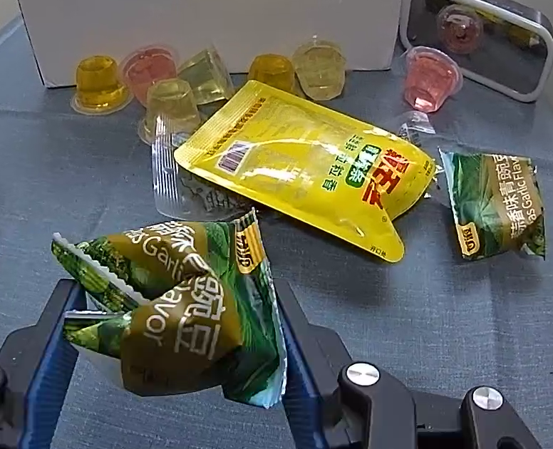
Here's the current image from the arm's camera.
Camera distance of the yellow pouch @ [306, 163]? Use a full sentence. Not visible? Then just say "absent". From the viewpoint of this photo, the yellow pouch @ [306, 163] is 218 mm away.
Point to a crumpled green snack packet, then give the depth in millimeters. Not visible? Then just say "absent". [184, 313], 87 mm
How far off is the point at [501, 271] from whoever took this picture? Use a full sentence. The depth of the point at [501, 271] is 216 mm.
